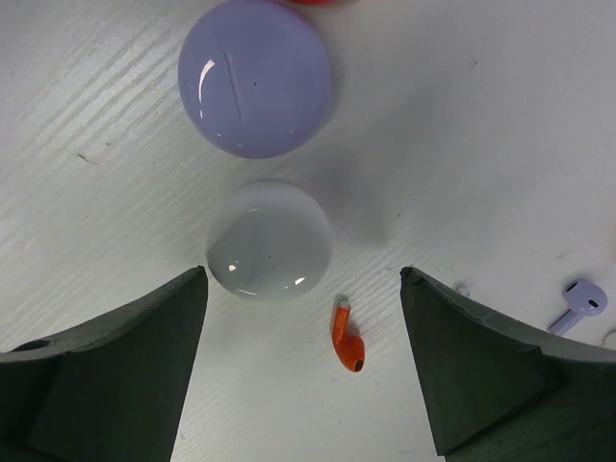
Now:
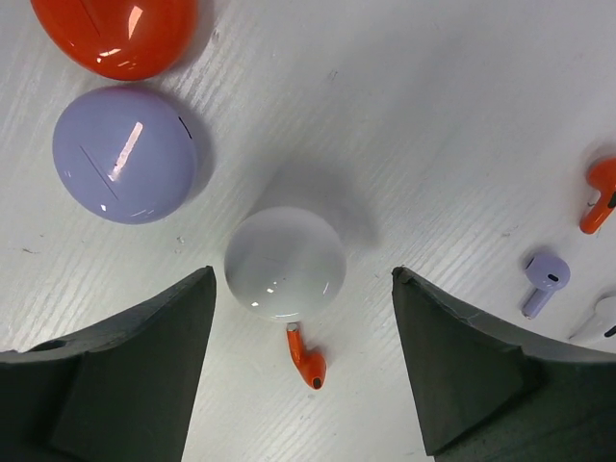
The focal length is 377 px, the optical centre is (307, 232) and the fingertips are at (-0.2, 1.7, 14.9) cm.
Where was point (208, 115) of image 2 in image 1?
[349, 70]
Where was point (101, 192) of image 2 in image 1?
[225, 109]
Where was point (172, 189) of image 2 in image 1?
[298, 125]
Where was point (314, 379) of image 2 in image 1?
[357, 361]
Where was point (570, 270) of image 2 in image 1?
[607, 299]
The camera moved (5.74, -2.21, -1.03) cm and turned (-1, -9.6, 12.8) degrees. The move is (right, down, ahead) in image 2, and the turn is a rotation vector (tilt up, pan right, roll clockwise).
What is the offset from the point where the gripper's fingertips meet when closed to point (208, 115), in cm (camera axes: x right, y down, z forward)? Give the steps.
Match in image 1: (349, 70)
Lens distortion: small
With the camera's turn undone = (349, 70) rotated by (1, 9.6, -12.8) degrees = (375, 45)
Parallax in x = 375 − 208 = 167 px
Pixels from centre = 375 − 307 = 68 px
Depth = (focal length × move right − pixels from centre × move ahead) / parallax = (377 × 5.74 − 68 × (-1.03)) / 167 = (2163.98 − (-70.04)) / 167 = 2234.02 / 167 = 13.4 cm
Right of the camera = (x − centre x) × depth / focal length = (208 − 307) × 13.4 / 377 = -3.5 cm
Down from the camera = (y − centre y) × depth / focal length = (115 − 232) × 13.4 / 377 = -4.2 cm
From the fingertips = (right, down, depth) − fingertips = (-3.5, -4.2, 13.4) − (-0.2, 1.7, 14.9) = (-3.3, -5.9, -1.5) cm
Would the fingertips close on that exact spot? no
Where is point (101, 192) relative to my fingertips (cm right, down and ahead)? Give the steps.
Match in image 1: (225, 109)
Lens distortion: small
With the camera's turn undone = (225, 109) rotated by (1, 9.6, -12.8) degrees = (263, 119)
Parallax in x = 263 − 101 = 162 px
Pixels from centre = 263 − 307 = -44 px
Depth = (focal length × move right − pixels from centre × move ahead) / parallax = (377 × 5.74 − (-44) × (-1.03)) / 162 = (2163.98 − 45.32) / 162 = 2118.66 / 162 = 13.1 cm
Right of the camera = (x − centre x) × depth / focal length = (101 − 307) × 13.1 / 377 = -7.2 cm
Down from the camera = (y − centre y) × depth / focal length = (192 − 232) × 13.1 / 377 = -1.4 cm
From the fingertips = (right, down, depth) − fingertips = (-7.2, -1.4, 13.1) − (-0.2, 1.7, 14.9) = (-7.0, -3.1, -1.8) cm
Would the fingertips close on that exact spot? no
